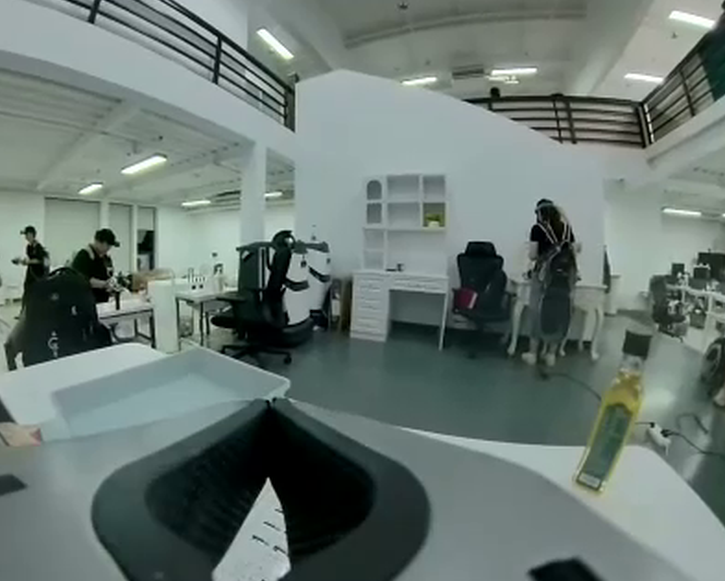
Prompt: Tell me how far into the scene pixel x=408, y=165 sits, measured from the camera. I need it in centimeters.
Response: 323

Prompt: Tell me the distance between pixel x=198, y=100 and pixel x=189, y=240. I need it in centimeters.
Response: 451

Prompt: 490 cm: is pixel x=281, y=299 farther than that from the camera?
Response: no

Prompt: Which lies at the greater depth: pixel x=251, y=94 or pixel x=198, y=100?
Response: pixel x=251, y=94

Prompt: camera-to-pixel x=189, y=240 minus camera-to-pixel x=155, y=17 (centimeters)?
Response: 418

